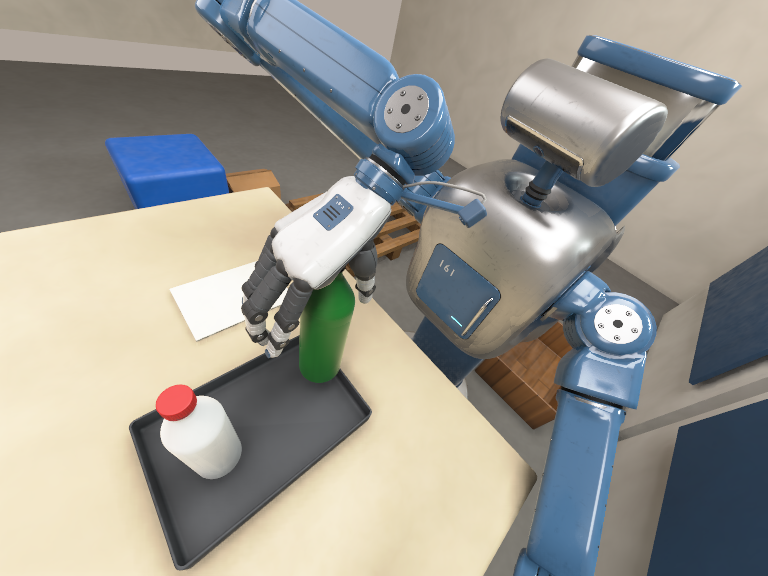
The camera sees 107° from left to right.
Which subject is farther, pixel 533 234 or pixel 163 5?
pixel 163 5

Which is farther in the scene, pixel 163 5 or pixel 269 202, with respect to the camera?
pixel 163 5

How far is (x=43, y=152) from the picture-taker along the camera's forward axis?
2.118 m

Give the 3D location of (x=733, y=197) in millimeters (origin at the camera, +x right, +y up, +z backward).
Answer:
(2777, 719, -2255)

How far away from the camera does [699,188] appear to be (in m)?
2.368

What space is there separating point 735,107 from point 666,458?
2.647 m

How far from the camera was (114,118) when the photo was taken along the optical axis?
8.702 feet

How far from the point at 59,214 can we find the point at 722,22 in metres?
4.642

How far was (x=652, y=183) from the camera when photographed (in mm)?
534

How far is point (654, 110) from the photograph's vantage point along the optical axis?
1.150 feet

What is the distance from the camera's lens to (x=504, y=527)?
1.594 ft

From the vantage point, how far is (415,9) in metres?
3.537

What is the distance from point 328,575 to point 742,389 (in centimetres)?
175.0

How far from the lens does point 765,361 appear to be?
3.883 feet

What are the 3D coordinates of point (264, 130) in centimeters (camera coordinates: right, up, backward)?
(-134.6, 177.3, -319.6)

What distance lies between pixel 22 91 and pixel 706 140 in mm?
5915

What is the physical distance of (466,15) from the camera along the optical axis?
3.152 m

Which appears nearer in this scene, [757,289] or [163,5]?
[757,289]

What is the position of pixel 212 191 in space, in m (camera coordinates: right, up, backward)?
(-1.078, 0.607, -1.784)

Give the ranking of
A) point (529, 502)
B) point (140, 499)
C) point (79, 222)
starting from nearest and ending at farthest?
point (140, 499) → point (79, 222) → point (529, 502)

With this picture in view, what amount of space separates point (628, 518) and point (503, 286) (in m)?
1.264

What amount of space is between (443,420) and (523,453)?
117.5cm

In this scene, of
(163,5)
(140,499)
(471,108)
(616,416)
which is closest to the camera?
(140,499)
